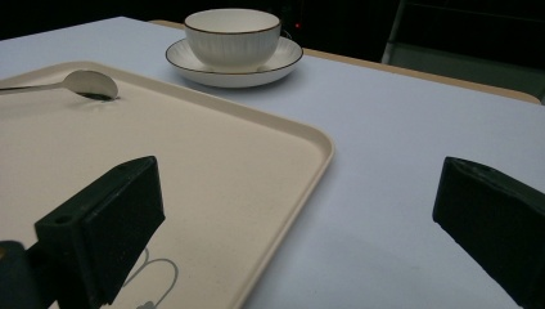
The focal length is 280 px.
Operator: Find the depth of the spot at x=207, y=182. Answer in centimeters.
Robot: 21.1 cm
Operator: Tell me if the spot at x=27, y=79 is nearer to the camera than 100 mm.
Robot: no
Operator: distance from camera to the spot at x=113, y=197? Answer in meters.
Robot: 0.066 m
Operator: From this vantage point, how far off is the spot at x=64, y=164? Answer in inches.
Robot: 8.8 in
